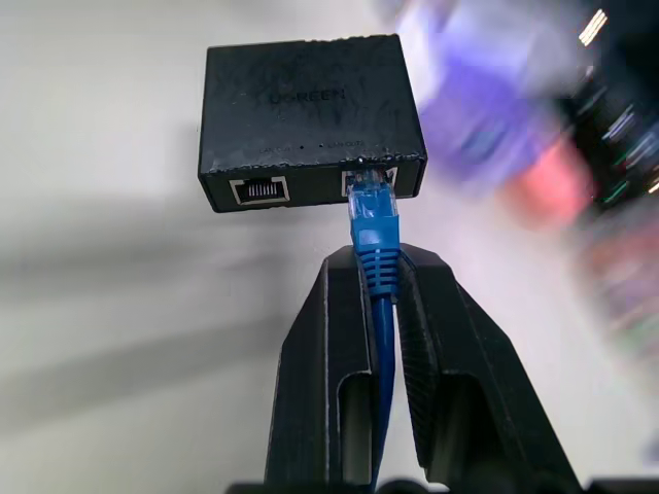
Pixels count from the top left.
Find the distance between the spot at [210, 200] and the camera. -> Looks like 11.0 centimetres.
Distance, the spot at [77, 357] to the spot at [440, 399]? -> Looks like 10.2 centimetres.
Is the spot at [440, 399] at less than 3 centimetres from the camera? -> nope
